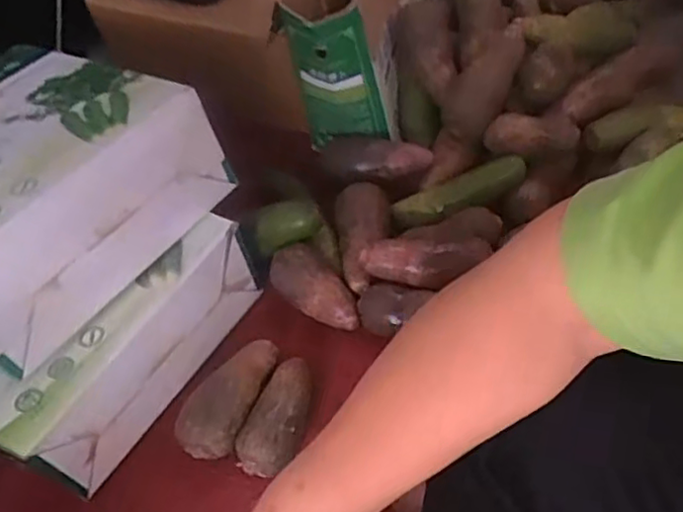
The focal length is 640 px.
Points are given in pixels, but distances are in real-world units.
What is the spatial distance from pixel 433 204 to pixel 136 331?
1.435 ft

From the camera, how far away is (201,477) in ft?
2.534

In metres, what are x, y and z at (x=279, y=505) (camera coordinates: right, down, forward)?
(-0.030, 0.122, 0.310)

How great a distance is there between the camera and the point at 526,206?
89.3cm

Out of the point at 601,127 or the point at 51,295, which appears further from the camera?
the point at 601,127

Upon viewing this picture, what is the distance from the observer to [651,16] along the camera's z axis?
1.219 metres

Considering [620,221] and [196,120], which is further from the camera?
[196,120]

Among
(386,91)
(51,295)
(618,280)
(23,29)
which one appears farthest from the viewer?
(23,29)

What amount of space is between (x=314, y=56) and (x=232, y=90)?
25.6cm

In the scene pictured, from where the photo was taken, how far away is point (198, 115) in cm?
81.7

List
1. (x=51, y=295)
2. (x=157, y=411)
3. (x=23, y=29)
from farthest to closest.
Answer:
(x=23, y=29) → (x=157, y=411) → (x=51, y=295)

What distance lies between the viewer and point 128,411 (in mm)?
777

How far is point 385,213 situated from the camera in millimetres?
940

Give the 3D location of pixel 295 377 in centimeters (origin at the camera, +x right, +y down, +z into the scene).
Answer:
(-5.5, 15.2, 80.6)

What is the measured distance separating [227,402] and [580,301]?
581mm

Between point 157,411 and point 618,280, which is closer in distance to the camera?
point 618,280

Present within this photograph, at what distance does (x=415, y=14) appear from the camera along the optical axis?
3.441 feet

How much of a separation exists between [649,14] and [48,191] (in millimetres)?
1083

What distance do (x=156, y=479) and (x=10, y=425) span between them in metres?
0.167

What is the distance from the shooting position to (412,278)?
2.796 feet

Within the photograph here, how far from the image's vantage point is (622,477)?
326 mm

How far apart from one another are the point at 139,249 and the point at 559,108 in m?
0.625

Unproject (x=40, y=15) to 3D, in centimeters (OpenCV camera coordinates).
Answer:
(-45.8, -36.5, 115.2)
